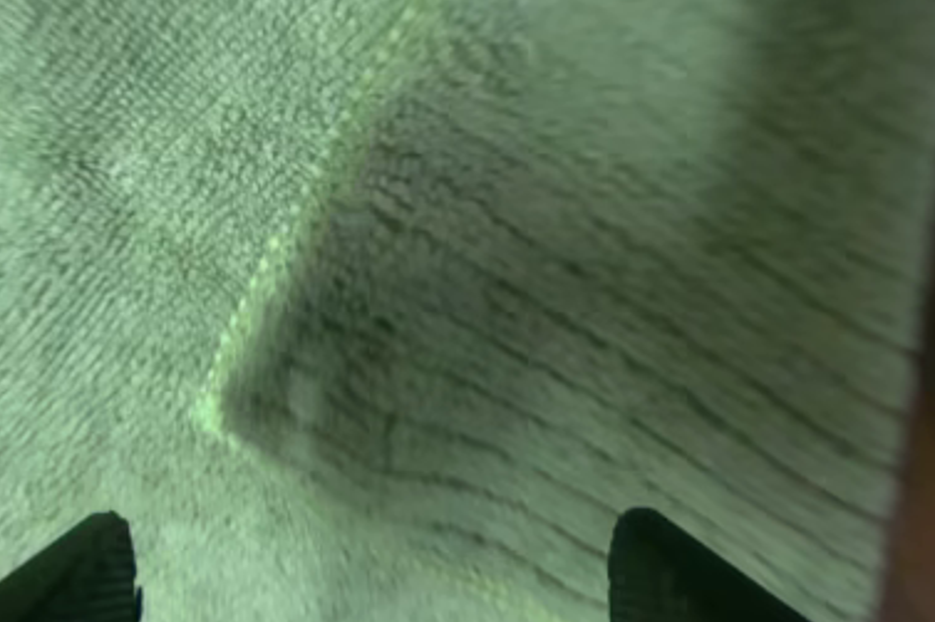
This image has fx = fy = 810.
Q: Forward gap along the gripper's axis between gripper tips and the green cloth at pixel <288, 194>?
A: around 3.5 centimetres
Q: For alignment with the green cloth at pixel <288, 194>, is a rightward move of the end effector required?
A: no
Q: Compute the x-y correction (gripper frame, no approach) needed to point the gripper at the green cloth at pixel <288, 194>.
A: 1.0 centimetres left / 3.5 centimetres up
